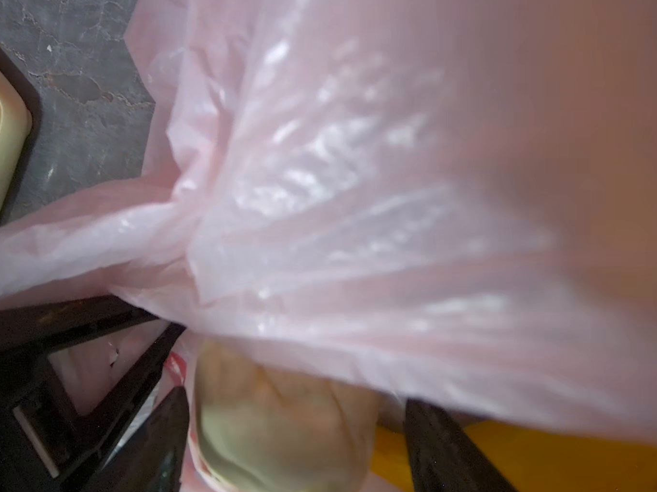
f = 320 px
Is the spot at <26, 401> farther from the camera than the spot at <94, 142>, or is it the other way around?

spot at <94, 142>

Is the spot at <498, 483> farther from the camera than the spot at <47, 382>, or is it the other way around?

spot at <47, 382>

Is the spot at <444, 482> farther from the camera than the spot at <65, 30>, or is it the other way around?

spot at <65, 30>

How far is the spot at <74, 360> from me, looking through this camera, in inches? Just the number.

4.3

